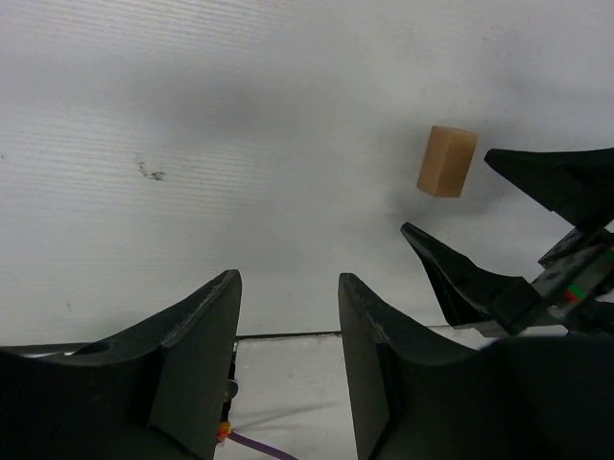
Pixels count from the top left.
1. The surface at (258,241) or the surface at (129,378): which one is nearer the camera?
the surface at (129,378)
2. The surface at (323,390) or the surface at (366,131): which one is nearer the camera?
the surface at (366,131)
3. The surface at (147,263) or the surface at (27,200): which one is nearer the camera?
the surface at (27,200)
